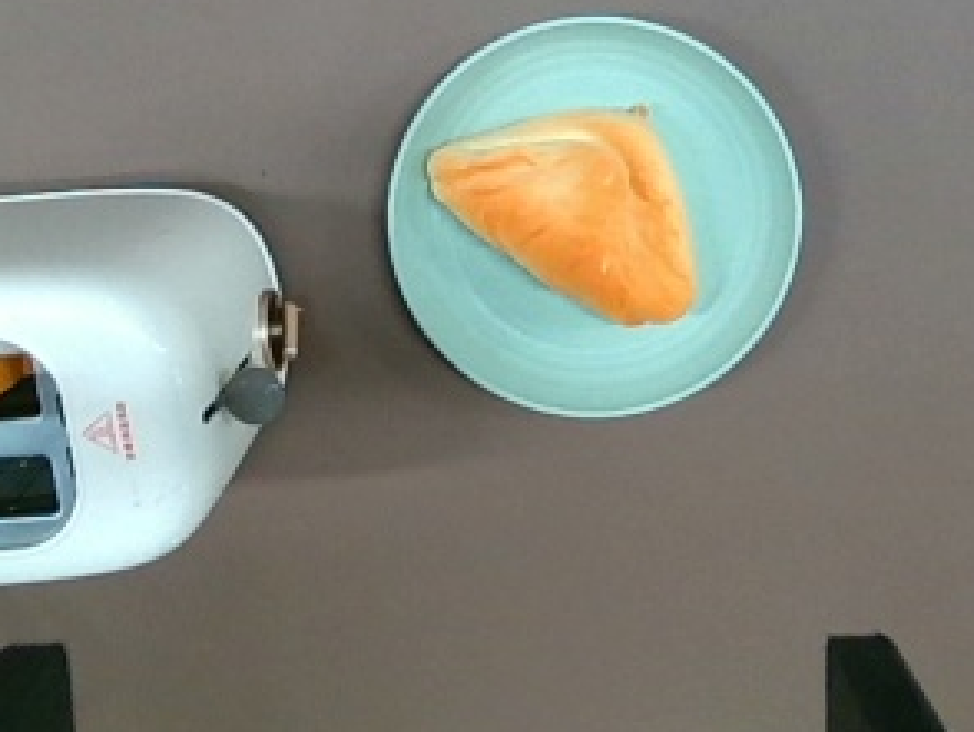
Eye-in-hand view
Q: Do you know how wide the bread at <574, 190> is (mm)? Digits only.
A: 95
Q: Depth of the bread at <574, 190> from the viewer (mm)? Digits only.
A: 590
